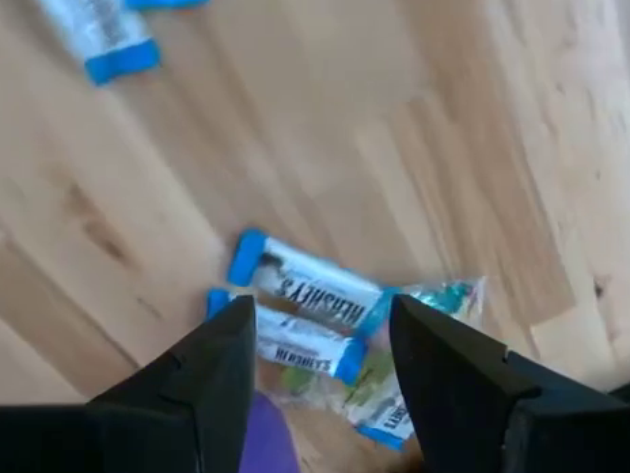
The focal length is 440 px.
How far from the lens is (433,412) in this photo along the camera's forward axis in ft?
0.273

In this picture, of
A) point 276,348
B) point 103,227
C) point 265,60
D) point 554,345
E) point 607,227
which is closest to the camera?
point 265,60

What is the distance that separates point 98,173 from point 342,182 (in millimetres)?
124

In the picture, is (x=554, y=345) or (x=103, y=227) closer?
(x=103, y=227)

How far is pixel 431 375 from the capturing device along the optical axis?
0.275ft

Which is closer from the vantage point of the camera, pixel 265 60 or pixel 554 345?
pixel 265 60

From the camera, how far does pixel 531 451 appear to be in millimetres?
57

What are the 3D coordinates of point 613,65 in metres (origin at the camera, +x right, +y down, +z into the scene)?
(0.148, -0.085, 0.229)

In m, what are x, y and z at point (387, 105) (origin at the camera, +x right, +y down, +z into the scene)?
(0.035, -0.065, 0.221)

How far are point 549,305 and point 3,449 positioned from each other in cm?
30.6

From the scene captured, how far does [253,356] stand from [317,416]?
22.3 cm

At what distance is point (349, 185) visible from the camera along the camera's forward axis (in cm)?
23.5

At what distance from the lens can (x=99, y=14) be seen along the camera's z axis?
0.571 ft

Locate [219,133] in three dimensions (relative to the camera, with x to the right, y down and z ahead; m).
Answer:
(-0.047, -0.050, 0.214)

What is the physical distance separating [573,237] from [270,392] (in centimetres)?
20.7

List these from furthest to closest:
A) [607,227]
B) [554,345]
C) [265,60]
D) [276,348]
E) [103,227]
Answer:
[554,345] → [607,227] → [276,348] → [103,227] → [265,60]

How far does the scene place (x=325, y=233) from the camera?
24.4 centimetres

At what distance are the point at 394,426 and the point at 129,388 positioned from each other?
0.888ft

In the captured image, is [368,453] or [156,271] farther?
[368,453]

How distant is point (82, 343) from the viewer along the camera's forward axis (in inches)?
9.86

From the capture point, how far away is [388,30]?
0.207 metres

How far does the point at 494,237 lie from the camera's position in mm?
260

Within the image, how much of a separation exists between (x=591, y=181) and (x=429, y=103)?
107mm
